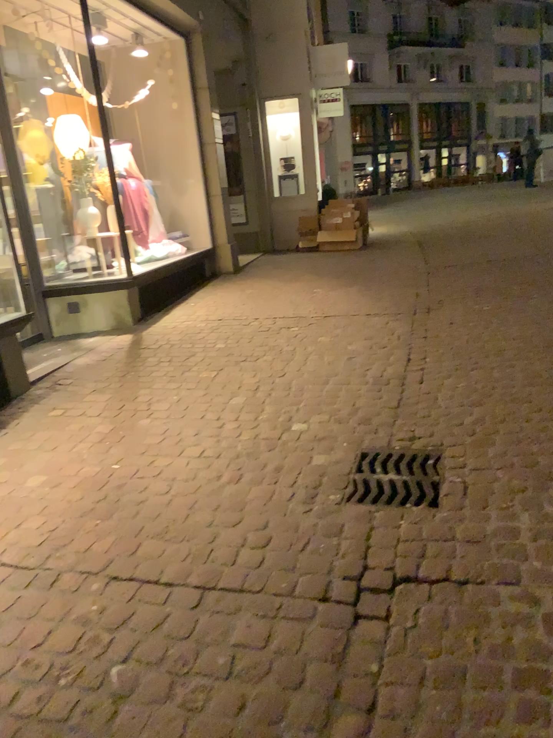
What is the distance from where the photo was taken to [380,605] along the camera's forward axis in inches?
73.5

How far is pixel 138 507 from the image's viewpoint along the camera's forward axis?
8.31ft

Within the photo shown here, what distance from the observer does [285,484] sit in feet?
8.58

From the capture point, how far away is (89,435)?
3.26 meters

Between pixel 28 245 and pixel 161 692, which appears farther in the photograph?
pixel 28 245

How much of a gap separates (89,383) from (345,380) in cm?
169

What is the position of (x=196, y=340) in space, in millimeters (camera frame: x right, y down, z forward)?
(-620, -162, 4762)

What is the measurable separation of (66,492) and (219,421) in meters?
0.89

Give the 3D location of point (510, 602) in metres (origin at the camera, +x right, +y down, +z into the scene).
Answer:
(0.68, 0.70, 1.78)

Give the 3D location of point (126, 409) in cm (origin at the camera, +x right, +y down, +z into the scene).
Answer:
(-87, 28, 356)

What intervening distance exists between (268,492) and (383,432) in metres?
0.74

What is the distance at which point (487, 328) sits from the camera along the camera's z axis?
4.29 m

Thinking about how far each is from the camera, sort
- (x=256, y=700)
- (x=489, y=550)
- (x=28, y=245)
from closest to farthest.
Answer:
1. (x=256, y=700)
2. (x=489, y=550)
3. (x=28, y=245)

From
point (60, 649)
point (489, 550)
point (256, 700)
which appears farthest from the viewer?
point (489, 550)

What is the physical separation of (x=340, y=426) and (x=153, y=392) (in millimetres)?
1297

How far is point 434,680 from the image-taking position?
1.58m

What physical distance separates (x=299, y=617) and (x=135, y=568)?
0.64 meters

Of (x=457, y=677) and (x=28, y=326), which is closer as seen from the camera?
(x=457, y=677)

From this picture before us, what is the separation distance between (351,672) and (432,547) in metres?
0.58

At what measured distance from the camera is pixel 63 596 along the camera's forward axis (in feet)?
6.73

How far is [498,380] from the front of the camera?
338 cm

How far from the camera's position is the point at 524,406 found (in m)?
3.01

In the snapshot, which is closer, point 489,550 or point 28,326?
point 489,550
